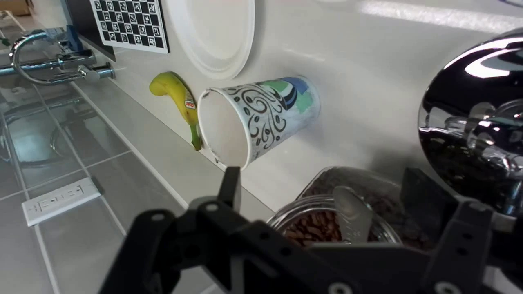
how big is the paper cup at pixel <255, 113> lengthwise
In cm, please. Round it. 13
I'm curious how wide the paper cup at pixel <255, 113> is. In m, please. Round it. 0.07
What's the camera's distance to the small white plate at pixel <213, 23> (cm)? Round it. 43
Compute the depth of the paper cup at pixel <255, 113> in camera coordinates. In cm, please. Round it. 27
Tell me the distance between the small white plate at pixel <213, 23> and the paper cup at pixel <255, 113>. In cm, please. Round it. 23
